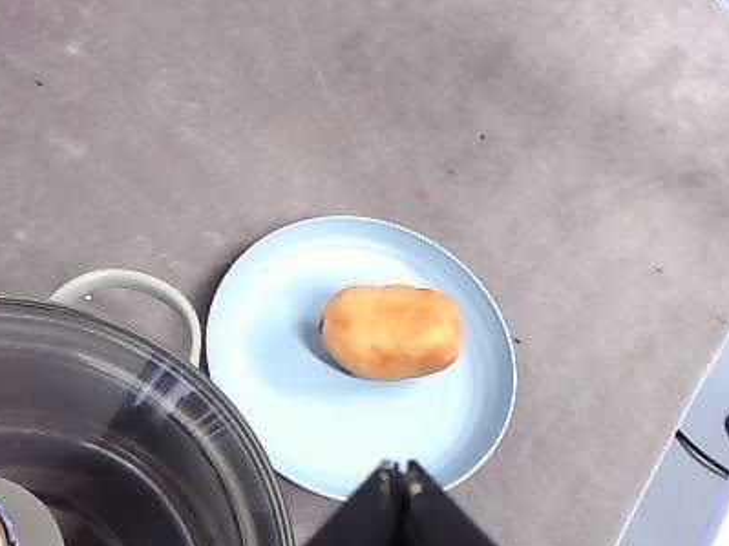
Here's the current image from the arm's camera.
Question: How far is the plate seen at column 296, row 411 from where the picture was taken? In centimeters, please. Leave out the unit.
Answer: 51.1

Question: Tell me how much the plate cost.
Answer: I can't tell the plate's price from a photo.

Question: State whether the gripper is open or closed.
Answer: It looks closed.

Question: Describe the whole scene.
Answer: A light blue plate holding a single potato-like, yellowish-brown object sits on a mottled grey surface. To its left is part of a pot with a pale handle and a transparent lid, and dark gripper tips show at the bottom edge. A pale area with a black cable is visible at the lower right.

